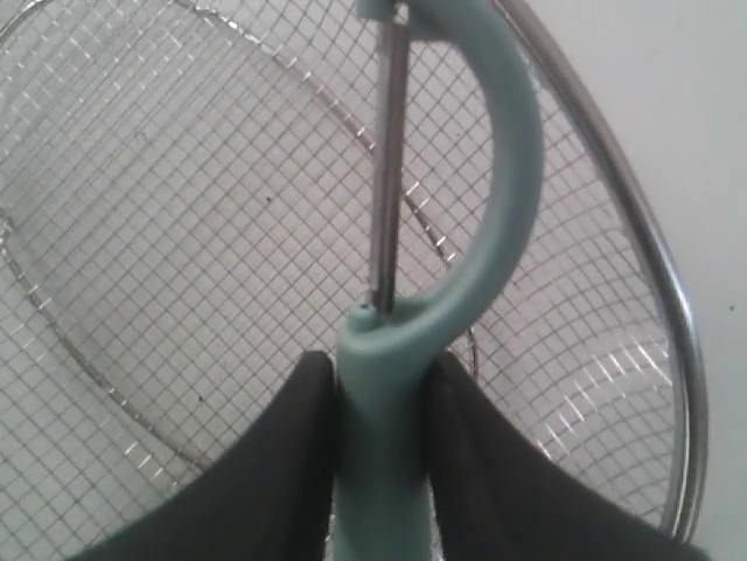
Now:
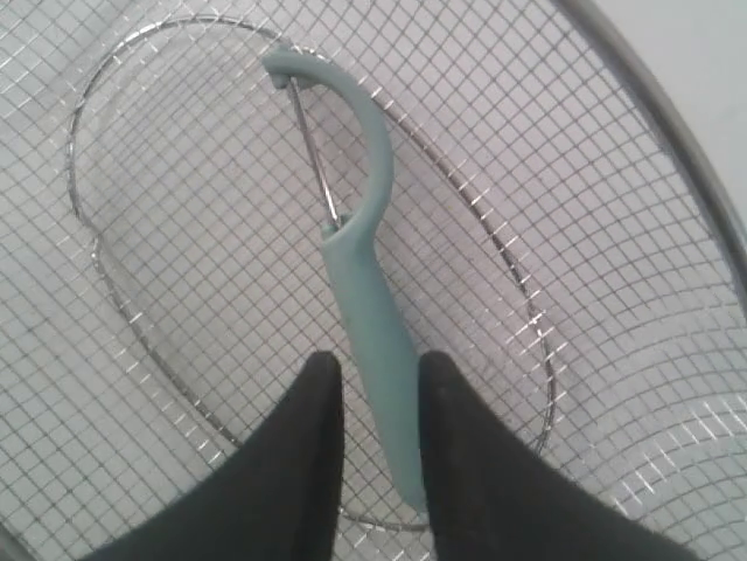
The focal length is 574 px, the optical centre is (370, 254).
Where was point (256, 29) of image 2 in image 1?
out of view
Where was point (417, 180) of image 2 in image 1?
[327, 143]
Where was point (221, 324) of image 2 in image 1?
[137, 306]
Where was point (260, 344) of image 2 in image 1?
[179, 325]
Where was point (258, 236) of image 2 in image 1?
[170, 213]
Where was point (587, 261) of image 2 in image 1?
hidden
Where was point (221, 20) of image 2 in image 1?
out of view
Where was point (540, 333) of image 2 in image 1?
hidden
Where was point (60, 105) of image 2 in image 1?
out of view
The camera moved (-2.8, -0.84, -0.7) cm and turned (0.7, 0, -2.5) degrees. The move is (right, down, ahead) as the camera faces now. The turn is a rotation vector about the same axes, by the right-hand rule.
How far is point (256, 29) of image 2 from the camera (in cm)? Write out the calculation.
Same point in image 1: out of view, so can't triangulate
Depth by eye ≈ 20.1 cm
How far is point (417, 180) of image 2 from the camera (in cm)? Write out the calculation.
Same point in image 1: (327, 143)
Lens distortion: small
Without the rotation = (327, 143) rotated by (-0.7, 0, 2.5) degrees = (332, 148)
Parallax in x = 332 - 417 = -85 px
Pixels from centre = 332 - 370 = -38 px
Depth = (focal length × move right - pixels from centre × move ahead) / parallax = (574 × (-2.8) - (-38) × (-0.7)) / (-85) = (-1607.2 - 26.6) / (-85) = -1633.8 / (-85) = 19.2 cm
